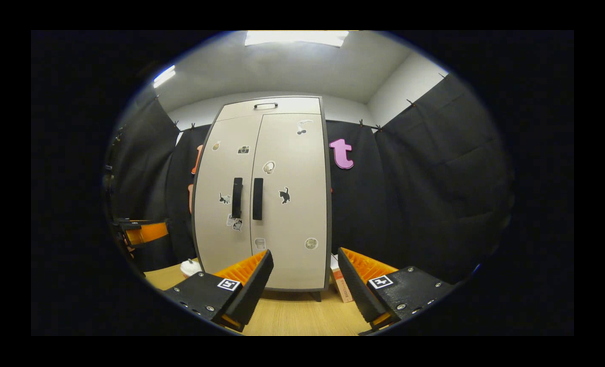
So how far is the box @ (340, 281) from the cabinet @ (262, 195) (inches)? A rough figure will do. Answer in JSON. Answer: {"estimate_in": 17}
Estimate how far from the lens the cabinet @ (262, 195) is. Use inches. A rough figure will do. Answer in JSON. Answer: {"estimate_in": 17}
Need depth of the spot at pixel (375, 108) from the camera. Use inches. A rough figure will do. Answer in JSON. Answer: {"estimate_in": 59}
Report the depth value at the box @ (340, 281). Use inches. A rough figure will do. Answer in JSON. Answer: {"estimate_in": 14}
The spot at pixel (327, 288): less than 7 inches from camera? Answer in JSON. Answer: {"estimate": false}
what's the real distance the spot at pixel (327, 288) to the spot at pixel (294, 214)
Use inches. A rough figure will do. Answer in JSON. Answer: {"estimate_in": 14}
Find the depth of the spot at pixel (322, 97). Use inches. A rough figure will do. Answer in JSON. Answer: {"estimate_in": 65}
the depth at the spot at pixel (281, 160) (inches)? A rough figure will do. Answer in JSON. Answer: {"estimate_in": 18}
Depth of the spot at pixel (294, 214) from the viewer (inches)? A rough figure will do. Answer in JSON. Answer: {"estimate_in": 16}
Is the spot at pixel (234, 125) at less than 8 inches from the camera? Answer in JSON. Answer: {"estimate": false}
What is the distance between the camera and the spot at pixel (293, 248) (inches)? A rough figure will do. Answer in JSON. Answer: {"estimate_in": 16}
